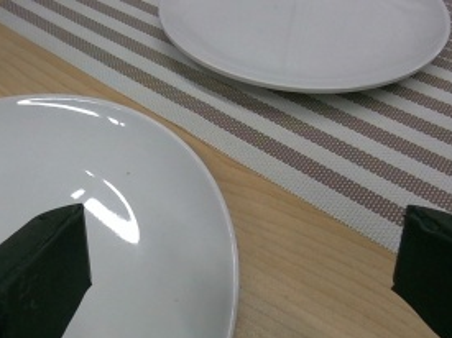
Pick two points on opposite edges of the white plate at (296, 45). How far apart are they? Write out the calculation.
Actual size ≈ 16.4 cm
Edge pixels: (178, 46), (442, 46)
Size in pixels = 442 − 178 = 264 px
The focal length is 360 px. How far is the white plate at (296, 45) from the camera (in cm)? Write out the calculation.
Distance = focal length × actual size ÷ size in pixels = 360 × 16.4 ÷ 264 = 22.4 cm
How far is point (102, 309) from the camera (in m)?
0.144
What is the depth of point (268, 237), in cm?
16.7
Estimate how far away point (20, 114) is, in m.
0.190
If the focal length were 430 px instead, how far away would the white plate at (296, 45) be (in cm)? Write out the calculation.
Distance = focal length × actual size ÷ size in pixels = 430 × 16.4 ÷ 264 = 26.7 cm
